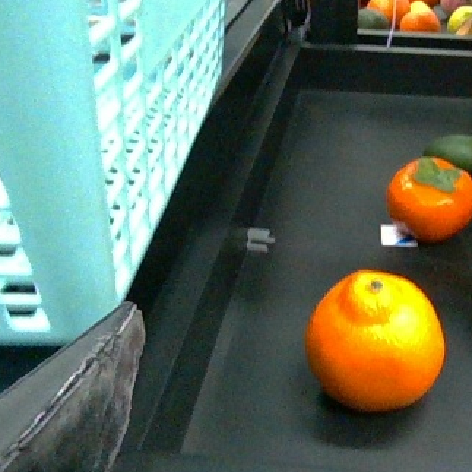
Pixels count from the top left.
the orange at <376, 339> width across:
100 mm.
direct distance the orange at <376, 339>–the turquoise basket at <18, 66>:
288 mm.
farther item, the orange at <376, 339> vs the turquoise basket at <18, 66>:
The orange.
